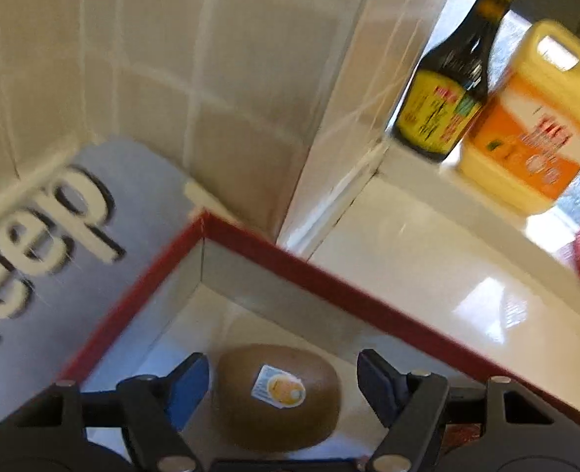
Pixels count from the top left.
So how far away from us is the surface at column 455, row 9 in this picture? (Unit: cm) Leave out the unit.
32.5

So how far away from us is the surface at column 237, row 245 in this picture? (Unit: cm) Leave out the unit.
19.3

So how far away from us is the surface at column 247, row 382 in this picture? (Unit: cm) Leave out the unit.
15.2

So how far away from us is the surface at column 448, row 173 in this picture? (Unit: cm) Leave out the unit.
40.6

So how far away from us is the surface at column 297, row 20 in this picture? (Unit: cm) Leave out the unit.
15.0

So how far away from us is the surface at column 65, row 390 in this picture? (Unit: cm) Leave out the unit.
7.8

